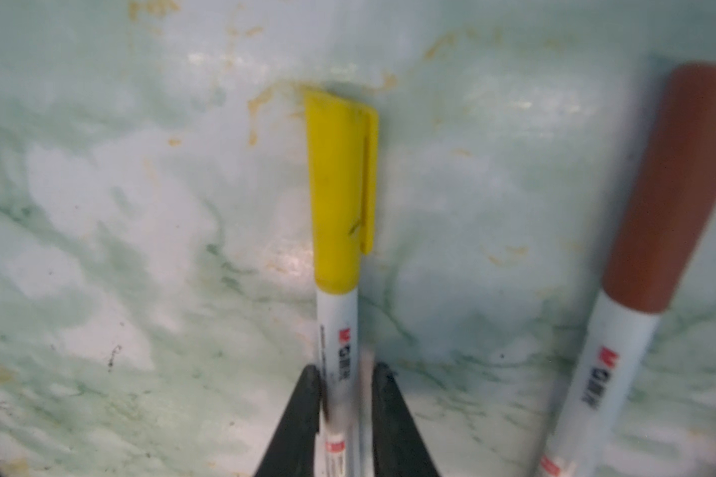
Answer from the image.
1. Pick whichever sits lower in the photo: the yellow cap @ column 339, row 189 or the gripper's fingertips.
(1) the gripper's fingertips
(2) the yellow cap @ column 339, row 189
(1) the gripper's fingertips
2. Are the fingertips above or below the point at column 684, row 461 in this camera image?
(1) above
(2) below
(1) above
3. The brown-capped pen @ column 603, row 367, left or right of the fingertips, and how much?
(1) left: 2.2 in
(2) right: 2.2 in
(2) right: 2.2 in
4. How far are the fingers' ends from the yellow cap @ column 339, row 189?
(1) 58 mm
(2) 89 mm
(1) 58 mm
